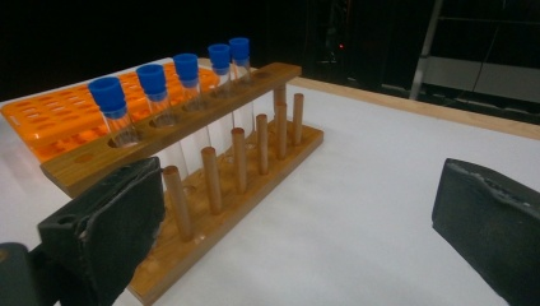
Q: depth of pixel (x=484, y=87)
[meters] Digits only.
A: 1.40
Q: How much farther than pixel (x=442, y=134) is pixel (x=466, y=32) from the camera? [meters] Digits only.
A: 1.16
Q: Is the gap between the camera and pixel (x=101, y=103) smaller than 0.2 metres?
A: yes
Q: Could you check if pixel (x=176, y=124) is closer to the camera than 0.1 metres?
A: no
